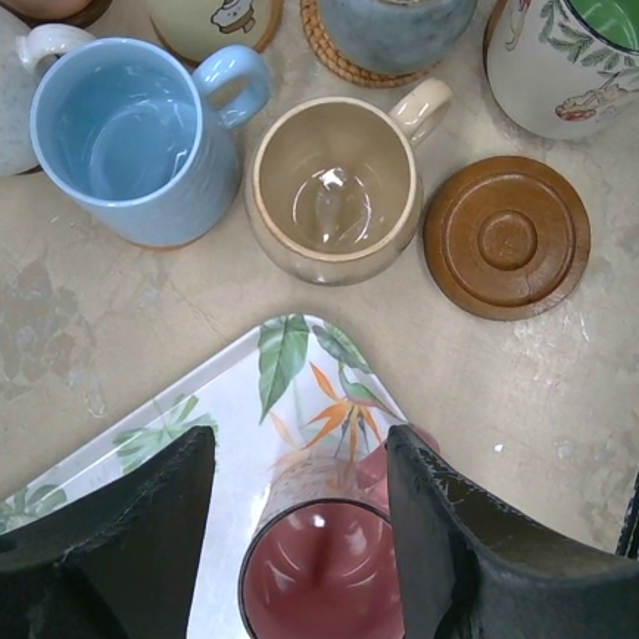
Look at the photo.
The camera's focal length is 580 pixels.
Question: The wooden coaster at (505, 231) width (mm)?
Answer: 109 mm

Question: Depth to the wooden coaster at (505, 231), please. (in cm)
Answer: 38.2 cm

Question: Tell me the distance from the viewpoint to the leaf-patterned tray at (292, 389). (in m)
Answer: 0.385 m

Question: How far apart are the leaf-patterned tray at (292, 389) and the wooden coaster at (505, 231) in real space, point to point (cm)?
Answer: 17.7 cm

